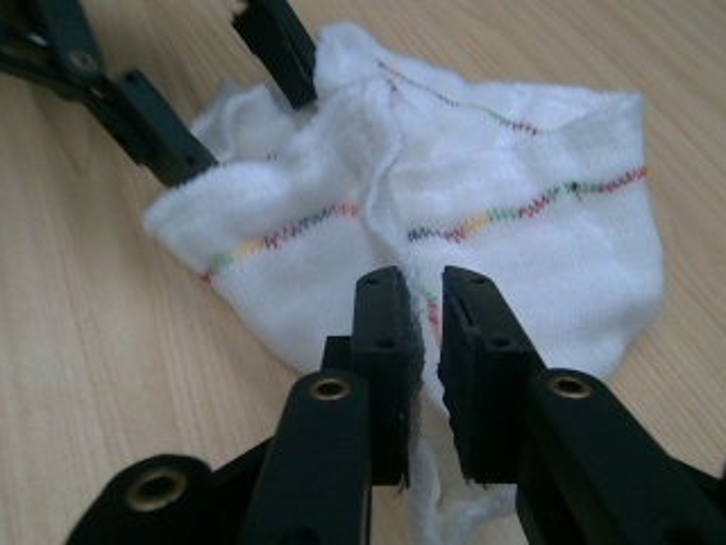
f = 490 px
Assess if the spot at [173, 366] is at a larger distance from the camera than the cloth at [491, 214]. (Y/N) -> N.
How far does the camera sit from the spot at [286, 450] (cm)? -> 5.7 cm.
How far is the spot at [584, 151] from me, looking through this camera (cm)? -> 19.4 cm.
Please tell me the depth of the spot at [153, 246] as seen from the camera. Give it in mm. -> 183 mm.
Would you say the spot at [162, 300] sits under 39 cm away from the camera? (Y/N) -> Y.
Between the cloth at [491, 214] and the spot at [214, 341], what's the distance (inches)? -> 4.4 in.
